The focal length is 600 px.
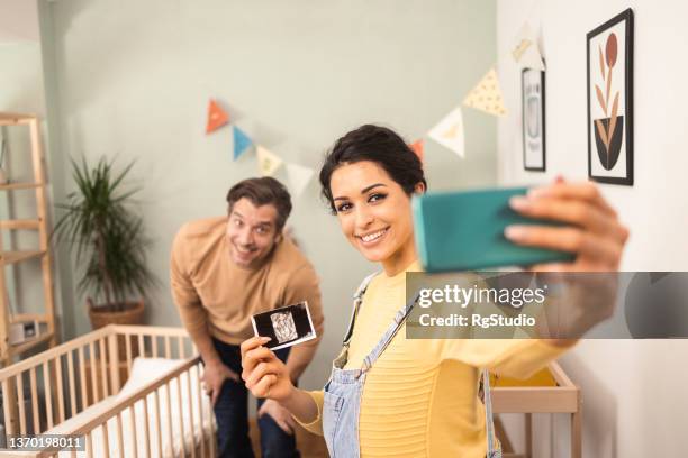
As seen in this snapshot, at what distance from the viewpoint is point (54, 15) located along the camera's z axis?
11.3ft

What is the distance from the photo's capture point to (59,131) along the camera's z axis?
350 cm

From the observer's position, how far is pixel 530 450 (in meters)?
2.49

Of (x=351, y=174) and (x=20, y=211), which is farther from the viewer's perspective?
(x=20, y=211)

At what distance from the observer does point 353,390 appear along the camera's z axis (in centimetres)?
102

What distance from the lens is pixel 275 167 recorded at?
3.32 m

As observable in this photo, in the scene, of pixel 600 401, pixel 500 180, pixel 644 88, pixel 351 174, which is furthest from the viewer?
pixel 500 180

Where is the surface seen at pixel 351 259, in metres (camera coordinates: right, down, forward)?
(0.04, 0.18, 3.43)

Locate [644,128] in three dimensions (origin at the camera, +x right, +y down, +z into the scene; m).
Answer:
(0.68, -0.23, 1.35)

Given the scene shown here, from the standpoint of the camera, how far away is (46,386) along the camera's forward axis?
2.49 metres

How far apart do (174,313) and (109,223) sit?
0.64 m

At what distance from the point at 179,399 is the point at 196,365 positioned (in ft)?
0.69

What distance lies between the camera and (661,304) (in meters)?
1.26

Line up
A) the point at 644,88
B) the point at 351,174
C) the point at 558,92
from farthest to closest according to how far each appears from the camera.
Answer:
the point at 558,92 → the point at 644,88 → the point at 351,174

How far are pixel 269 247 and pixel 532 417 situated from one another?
4.59 ft

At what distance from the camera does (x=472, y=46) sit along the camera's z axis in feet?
10.6

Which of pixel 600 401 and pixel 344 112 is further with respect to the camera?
pixel 344 112

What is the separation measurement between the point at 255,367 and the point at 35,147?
8.90 feet

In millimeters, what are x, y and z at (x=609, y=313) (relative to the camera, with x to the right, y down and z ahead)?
(215, 69, 486)

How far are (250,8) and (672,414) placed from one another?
9.52 feet

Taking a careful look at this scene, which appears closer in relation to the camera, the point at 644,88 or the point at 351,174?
the point at 351,174

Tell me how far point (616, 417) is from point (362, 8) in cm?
247

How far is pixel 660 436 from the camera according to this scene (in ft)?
4.36
